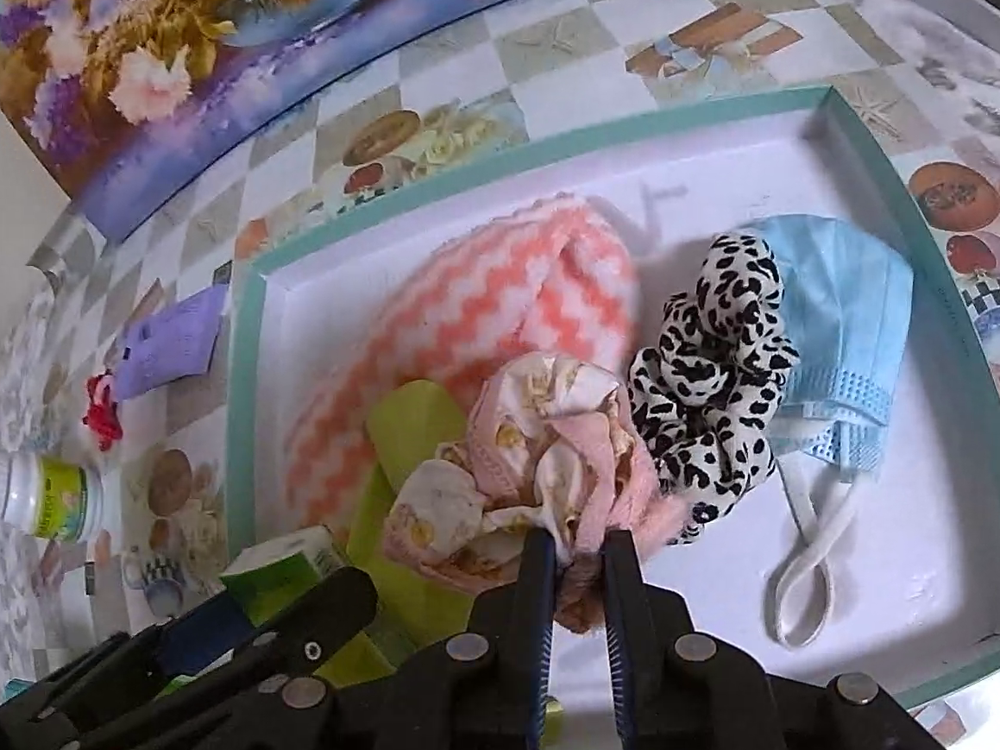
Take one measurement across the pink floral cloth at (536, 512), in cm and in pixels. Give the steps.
True span ≈ 6.4 cm
Opposite edges: (469, 593), (628, 402)
Span in the image = √((628 - 469)² + (593 - 402)²) = 249 px
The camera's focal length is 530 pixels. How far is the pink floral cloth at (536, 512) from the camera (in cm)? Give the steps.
Distance from the camera = focal length · true span / span in the image = 530 · 6.4 / 249 = 13.6 cm
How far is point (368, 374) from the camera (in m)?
0.186
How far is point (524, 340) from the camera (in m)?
0.182
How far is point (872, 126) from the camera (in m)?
0.202
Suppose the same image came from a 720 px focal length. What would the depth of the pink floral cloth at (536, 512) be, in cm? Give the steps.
Distance from the camera = focal length · true span / span in the image = 720 · 6.4 / 249 = 18.5 cm
